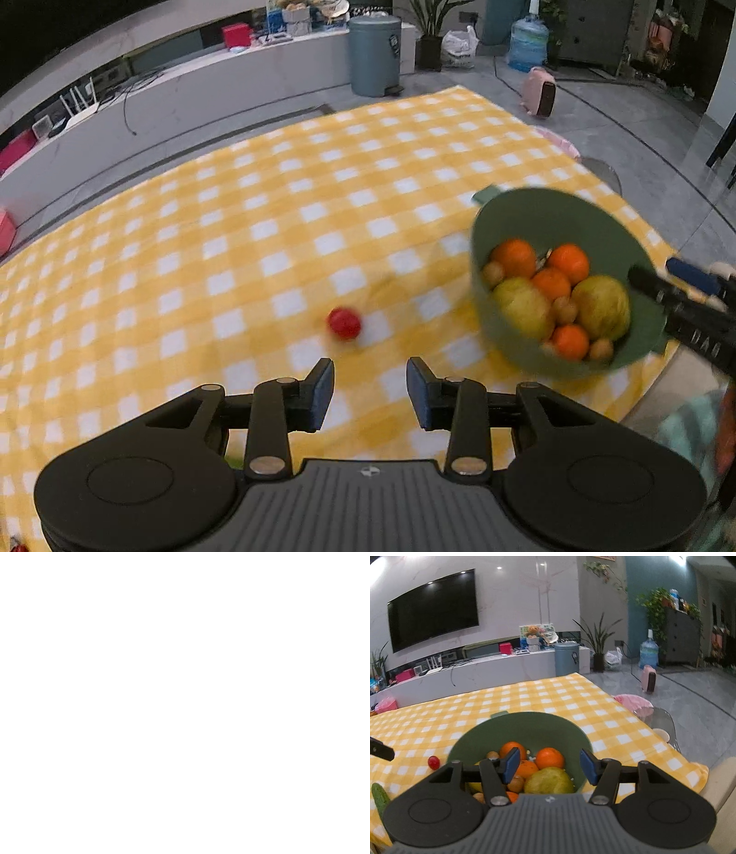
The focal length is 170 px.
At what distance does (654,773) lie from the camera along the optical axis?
0.072m

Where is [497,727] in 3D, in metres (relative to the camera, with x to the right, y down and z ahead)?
(-0.093, 0.029, 0.288)

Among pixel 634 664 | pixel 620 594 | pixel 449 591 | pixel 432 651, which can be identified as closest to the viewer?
pixel 449 591

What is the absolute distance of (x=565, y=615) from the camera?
185.5 centimetres

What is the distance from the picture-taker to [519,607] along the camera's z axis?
168.7 cm

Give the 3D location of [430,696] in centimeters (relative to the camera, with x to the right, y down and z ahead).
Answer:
(-139.2, -15.4, 162.5)

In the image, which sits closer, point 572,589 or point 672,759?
point 672,759

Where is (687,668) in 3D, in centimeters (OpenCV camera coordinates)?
(245.4, -76.3, 229.5)

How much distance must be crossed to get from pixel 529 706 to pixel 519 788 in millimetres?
304

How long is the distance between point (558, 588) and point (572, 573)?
283 mm

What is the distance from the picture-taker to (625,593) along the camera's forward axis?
5.945ft

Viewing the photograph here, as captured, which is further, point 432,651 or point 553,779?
point 432,651

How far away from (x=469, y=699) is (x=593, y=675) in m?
1.639

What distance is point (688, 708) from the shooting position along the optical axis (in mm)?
1172

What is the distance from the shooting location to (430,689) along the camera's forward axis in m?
1.590

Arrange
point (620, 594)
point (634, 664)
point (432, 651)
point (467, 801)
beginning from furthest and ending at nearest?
point (634, 664)
point (620, 594)
point (432, 651)
point (467, 801)

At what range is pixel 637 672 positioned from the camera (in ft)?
6.623

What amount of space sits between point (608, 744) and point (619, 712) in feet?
0.429

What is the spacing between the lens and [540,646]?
1911 mm

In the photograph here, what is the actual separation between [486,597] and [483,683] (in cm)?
99.4

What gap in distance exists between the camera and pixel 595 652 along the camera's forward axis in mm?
2011

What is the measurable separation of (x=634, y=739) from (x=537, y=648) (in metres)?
1.731

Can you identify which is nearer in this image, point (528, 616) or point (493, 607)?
point (493, 607)
